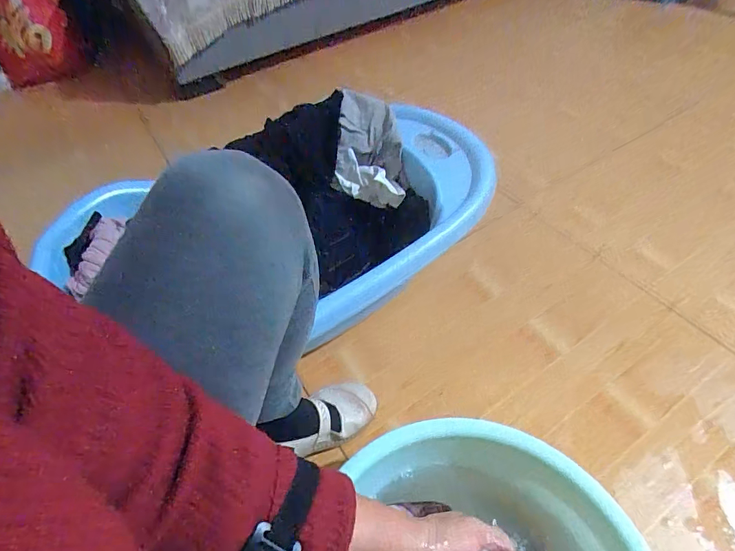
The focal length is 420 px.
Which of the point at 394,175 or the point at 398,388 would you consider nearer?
the point at 398,388

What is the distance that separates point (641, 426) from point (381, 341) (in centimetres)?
41.9

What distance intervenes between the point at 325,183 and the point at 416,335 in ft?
1.21

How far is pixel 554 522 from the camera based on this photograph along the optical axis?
0.49m

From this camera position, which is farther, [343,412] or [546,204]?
[546,204]

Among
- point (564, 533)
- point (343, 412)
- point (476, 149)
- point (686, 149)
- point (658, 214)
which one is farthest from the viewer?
point (686, 149)

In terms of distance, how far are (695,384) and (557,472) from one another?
1.078ft

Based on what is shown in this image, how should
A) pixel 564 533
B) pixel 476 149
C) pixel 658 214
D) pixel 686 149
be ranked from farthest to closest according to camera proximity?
1. pixel 686 149
2. pixel 658 214
3. pixel 476 149
4. pixel 564 533

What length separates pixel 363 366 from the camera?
2.402ft

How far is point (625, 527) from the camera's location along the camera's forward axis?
0.44m

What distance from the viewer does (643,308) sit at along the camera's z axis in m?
0.74

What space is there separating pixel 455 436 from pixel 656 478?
0.30 metres

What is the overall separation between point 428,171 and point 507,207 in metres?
0.25

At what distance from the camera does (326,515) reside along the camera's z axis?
301mm

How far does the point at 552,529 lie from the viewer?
19.33 inches

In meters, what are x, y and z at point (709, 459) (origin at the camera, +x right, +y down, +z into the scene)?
(0.474, 0.255, 0.577)

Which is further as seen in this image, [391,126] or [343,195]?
[343,195]

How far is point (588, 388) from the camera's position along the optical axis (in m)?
0.64

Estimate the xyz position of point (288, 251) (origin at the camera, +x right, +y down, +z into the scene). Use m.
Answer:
(-0.063, -0.019, 0.332)

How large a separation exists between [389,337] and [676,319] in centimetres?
49.6

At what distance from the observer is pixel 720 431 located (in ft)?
1.96

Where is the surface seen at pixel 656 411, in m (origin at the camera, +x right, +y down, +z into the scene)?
(0.431, 0.202, 0.620)

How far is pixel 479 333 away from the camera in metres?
0.73
